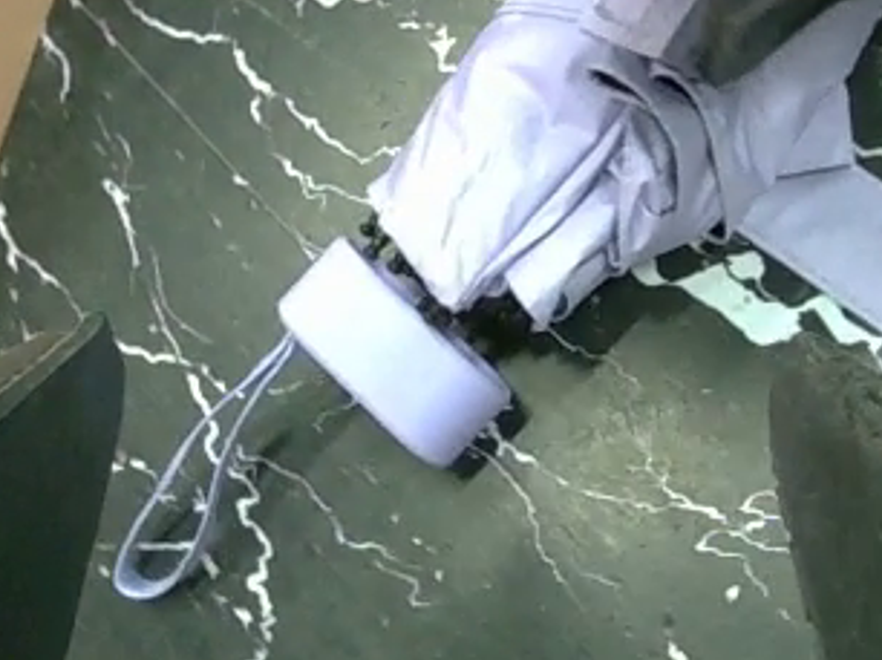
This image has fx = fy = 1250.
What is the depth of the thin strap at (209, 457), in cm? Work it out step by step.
Real size ≈ 6.2 cm
Edges: (138, 600), (254, 368)
Apparent size = sqrt((254 - 138)^2 + (600 - 368)^2) = 259 px
Depth = focal length * real size / apparent size = 1250 * 6.2 / 259 = 29.9 cm
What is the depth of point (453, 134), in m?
0.272
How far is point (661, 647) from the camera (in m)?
0.271
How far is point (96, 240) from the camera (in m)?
0.336
